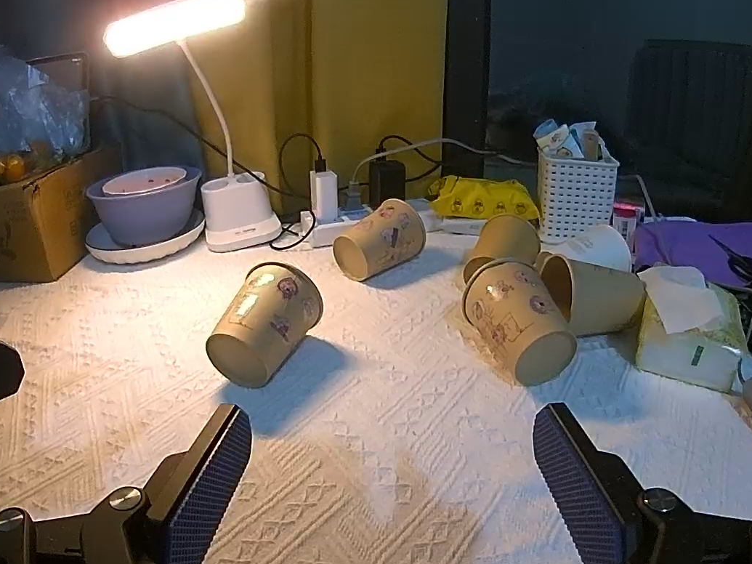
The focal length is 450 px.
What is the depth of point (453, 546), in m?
0.205
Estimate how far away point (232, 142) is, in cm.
55.5
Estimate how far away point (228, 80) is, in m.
0.501
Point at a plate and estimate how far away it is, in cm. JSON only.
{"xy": [101, 246], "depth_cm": 49.9}
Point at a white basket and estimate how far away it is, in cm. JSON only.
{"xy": [577, 190], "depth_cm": 51.9}
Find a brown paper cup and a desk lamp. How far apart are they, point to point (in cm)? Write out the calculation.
Brown paper cup: pixel (275, 308), depth ≈ 31.8 cm
Desk lamp: pixel (238, 213), depth ≈ 57.0 cm
Offset across the image ≈ 16.7 cm
Depth offset = 57.0 - 31.8 = 25.2 cm
Straight-line distance = sqrt(offset across the image^2 + depth offset^2) = sqrt(16.7^2 + 25.2^2) = 30.2 cm
